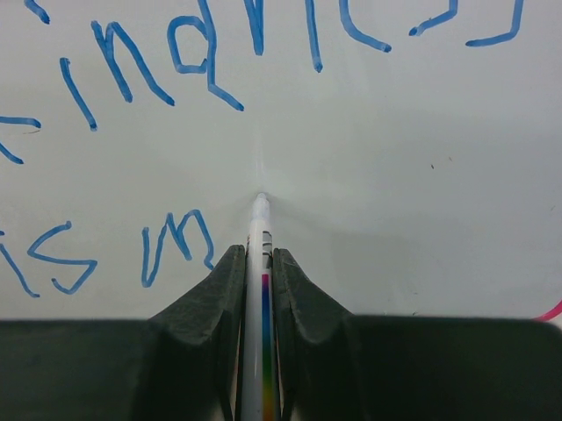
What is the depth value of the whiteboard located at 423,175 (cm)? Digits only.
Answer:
19.0
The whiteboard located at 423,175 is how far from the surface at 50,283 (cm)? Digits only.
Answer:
21.1
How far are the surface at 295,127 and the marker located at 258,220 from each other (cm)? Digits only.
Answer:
4.6
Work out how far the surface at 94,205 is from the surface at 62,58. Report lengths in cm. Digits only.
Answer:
7.0
